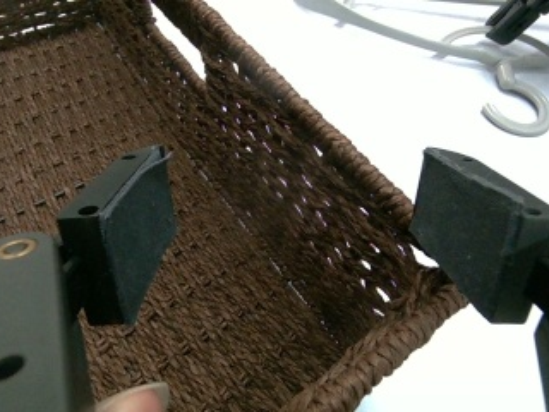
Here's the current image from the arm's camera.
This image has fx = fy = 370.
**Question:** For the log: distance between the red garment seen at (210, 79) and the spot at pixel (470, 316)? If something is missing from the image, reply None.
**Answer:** None

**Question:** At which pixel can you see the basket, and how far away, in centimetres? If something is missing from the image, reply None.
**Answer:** (287, 110), 14.1 centimetres

